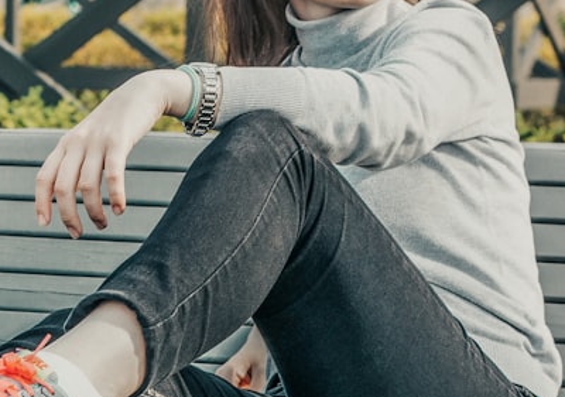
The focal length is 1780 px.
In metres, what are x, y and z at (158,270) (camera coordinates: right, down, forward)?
(-0.15, 0.09, 2.21)

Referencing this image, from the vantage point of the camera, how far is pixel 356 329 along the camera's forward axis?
95.3 inches

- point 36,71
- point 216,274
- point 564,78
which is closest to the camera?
point 216,274

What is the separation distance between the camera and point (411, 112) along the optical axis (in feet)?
8.14

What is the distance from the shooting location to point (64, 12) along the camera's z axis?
1925cm

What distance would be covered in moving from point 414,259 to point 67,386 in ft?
2.25

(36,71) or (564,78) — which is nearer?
(36,71)

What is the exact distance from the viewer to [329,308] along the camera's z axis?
2419mm

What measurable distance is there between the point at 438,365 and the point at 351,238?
0.74 ft

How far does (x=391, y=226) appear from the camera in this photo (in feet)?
8.77

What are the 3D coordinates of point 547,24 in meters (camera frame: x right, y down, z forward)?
(1.23, -0.81, 8.33)

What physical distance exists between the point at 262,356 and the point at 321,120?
26.7 inches

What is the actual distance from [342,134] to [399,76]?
0.16 meters

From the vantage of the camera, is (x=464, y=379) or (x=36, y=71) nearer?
(x=464, y=379)

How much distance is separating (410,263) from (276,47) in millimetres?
643

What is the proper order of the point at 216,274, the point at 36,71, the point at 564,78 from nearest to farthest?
the point at 216,274, the point at 36,71, the point at 564,78

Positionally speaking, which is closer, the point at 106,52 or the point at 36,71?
the point at 36,71

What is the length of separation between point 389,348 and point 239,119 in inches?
14.9

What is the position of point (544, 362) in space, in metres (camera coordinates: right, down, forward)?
(0.40, 0.25, 2.74)

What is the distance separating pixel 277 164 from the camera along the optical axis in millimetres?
2316

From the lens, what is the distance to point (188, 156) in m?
3.50

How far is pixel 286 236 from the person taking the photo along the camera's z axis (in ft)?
7.56

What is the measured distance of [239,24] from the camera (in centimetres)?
305
